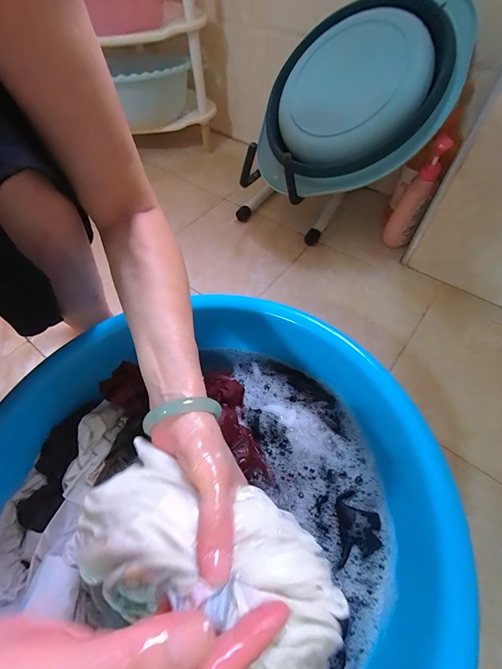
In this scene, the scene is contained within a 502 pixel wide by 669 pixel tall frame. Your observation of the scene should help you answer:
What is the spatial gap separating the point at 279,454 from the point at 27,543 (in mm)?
298

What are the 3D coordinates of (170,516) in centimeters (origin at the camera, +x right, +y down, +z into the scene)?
(-5.3, 12.0, 19.7)

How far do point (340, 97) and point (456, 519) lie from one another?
0.76 metres

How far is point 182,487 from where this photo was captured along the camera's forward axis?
0.22 metres

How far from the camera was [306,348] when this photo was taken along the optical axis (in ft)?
1.36

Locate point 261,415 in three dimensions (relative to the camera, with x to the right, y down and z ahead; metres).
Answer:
(0.015, 0.111, 0.407)

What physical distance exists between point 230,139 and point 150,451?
3.648 ft

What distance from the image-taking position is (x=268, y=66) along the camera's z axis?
2.514 feet

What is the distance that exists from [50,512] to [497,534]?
57.8cm

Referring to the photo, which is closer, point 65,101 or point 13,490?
point 65,101

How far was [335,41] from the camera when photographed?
2.023 feet

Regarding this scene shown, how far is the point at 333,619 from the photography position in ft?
0.55

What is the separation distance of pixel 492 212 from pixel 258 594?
66.4 centimetres

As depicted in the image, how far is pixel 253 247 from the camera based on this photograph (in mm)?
744

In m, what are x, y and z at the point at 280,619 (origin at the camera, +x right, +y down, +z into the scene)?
(0.015, 0.144, 0.151)

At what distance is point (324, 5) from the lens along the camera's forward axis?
0.63 metres

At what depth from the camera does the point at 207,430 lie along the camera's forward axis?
0.774 ft

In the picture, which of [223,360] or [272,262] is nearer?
[223,360]

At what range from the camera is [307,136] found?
23.74 inches

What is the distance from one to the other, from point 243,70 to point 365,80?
400 millimetres

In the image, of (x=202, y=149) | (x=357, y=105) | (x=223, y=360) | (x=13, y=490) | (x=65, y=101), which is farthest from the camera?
(x=202, y=149)

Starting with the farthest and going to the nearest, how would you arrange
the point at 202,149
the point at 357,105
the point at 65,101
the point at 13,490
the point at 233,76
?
the point at 202,149
the point at 233,76
the point at 357,105
the point at 13,490
the point at 65,101

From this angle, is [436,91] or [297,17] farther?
[297,17]
